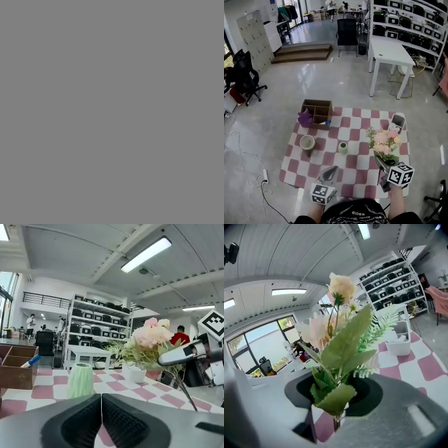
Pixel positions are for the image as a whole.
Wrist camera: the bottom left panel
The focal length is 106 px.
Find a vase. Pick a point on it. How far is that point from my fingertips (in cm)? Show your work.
Where the fingertips would meet: at (107, 391), depth ≈ 11.0 cm
Vase: at (81, 379), depth ≈ 18.8 cm
Ahead = object depth - fingertip depth = 18.8 - 11.0 = 7.8 cm
Right of the fingertips ≈ -4.4 cm
Down from the fingertips ≈ 1.4 cm
Straight-line distance = √(ahead² + right² + down²) = √(7.8² + (-4.4)² + 1.4²) = 9.1 cm
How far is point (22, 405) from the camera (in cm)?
19.9
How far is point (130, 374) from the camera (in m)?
0.462
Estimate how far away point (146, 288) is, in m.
3.289
